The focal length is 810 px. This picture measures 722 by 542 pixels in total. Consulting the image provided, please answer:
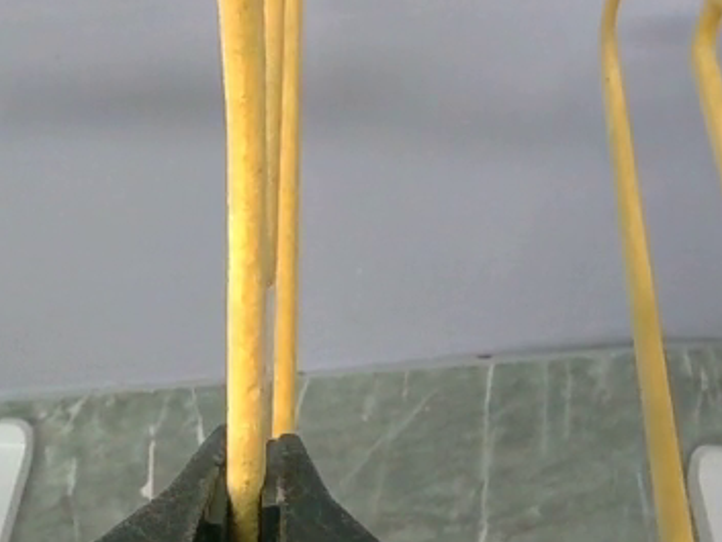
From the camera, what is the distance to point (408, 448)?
0.601m

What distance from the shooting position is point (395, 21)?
0.456 meters

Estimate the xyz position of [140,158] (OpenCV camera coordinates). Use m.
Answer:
(-0.135, -0.068, 0.487)

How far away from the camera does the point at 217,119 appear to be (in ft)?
1.568

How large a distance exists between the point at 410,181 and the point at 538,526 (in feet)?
0.842

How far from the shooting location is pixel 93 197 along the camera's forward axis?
50.1 centimetres

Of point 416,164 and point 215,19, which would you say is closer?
point 215,19

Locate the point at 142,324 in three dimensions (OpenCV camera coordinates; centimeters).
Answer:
(-16.3, 4.0, 58.8)

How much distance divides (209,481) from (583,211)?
0.501m

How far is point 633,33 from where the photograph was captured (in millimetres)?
484

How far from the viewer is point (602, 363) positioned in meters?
0.667

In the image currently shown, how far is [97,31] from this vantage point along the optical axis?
0.429 m

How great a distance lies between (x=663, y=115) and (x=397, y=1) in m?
0.193

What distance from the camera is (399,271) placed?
1.942ft

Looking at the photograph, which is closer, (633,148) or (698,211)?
(633,148)

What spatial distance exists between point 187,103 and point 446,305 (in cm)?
26.0

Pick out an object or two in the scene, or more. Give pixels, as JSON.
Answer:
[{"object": "yellow plastic hanger", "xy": [240, 172]}]

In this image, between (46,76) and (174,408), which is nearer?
(46,76)
